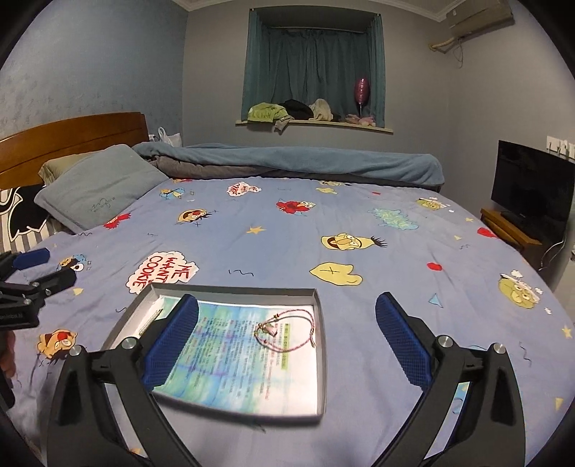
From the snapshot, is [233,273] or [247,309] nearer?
[247,309]

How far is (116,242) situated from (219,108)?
202.7cm

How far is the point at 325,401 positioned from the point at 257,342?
0.133m

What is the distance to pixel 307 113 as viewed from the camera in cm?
206.3

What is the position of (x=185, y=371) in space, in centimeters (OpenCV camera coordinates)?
(-12.8, 17.6, 22.6)

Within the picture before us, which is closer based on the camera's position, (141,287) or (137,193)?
(141,287)

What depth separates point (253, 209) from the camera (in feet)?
2.390

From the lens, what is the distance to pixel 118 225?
23.12 inches

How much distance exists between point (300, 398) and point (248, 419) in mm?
64

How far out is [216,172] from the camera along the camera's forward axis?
1099mm

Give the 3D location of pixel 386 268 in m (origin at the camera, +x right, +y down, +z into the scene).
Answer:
(0.208, 0.068, 0.415)

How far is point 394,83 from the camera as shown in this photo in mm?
1648

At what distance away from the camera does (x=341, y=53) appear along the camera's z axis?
2.024 m

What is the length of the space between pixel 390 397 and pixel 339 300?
184mm

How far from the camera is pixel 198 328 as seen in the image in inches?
11.60

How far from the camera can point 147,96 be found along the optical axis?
1387mm
